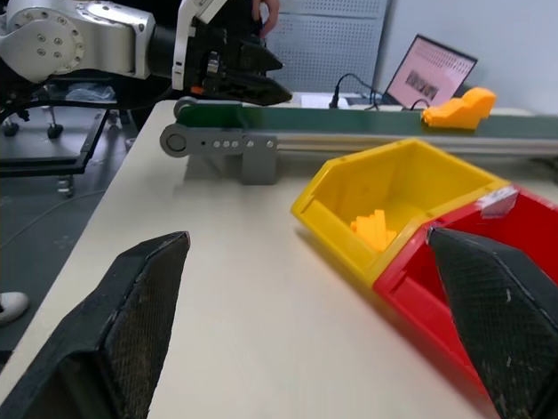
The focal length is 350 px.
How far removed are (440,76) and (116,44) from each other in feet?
3.366

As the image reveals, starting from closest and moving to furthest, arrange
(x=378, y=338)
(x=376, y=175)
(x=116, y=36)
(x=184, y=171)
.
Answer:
1. (x=378, y=338)
2. (x=116, y=36)
3. (x=376, y=175)
4. (x=184, y=171)

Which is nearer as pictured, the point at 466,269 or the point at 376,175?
the point at 466,269

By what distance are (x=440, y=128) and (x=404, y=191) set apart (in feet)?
0.403

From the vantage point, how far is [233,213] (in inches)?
15.23

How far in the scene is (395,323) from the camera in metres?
0.277

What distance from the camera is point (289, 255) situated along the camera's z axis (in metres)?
0.335

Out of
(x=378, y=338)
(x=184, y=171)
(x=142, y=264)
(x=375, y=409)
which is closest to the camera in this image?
(x=142, y=264)

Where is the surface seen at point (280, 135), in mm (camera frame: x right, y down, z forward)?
(1, -86, 408)

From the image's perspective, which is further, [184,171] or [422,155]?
[184,171]

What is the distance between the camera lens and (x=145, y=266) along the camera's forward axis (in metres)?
0.073

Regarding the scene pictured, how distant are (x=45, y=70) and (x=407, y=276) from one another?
0.351 metres

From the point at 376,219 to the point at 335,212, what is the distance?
0.158 feet

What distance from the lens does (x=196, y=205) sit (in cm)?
39.4

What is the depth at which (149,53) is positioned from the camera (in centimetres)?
32.7

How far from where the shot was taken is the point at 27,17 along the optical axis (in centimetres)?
28.1

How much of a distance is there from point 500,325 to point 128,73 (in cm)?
35.8

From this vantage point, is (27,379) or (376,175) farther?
(376,175)

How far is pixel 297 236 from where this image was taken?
1.179 ft

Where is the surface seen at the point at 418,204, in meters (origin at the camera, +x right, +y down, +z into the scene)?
(0.160, -0.006, 0.405)

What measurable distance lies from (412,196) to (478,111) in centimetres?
16.7

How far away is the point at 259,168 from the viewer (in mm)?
425

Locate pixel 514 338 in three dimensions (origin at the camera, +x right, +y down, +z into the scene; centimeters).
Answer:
(4.5, 2.5, 6.7)
